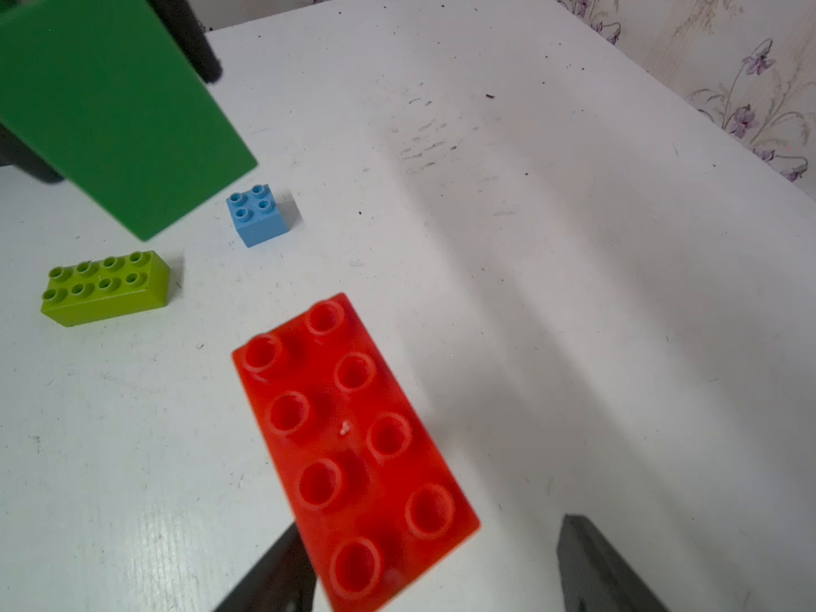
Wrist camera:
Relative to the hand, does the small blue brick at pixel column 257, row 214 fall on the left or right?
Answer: left
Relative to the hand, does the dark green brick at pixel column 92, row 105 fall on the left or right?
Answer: left
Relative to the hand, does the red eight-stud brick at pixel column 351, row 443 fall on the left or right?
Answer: left
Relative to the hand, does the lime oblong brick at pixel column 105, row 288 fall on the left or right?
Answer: left
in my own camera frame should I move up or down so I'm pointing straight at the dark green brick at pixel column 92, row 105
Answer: up
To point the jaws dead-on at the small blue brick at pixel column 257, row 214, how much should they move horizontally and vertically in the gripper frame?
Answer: 12.9 centimetres left; 2.9 centimetres up
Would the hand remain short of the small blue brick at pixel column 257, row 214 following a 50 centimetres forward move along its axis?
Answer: no
